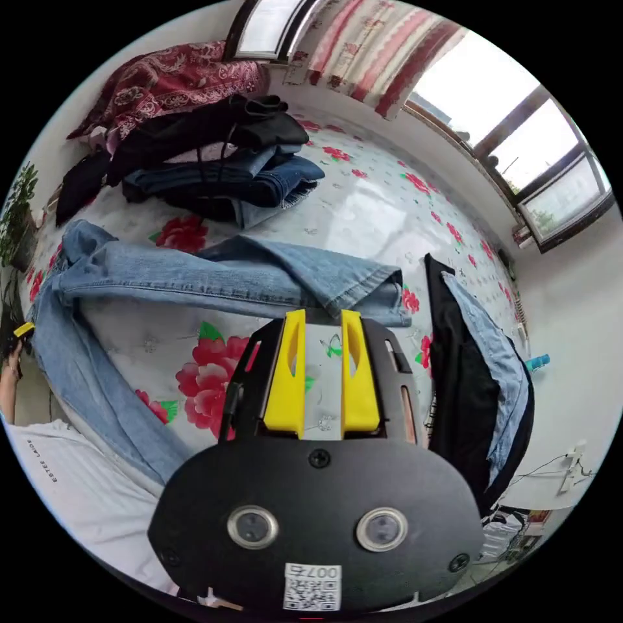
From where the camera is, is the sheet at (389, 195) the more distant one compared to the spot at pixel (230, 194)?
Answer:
yes
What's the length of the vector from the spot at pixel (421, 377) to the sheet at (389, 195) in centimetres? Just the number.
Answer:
66.0
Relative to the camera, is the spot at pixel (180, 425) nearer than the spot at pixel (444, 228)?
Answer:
yes
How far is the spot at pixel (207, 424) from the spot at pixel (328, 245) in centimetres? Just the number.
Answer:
44.2
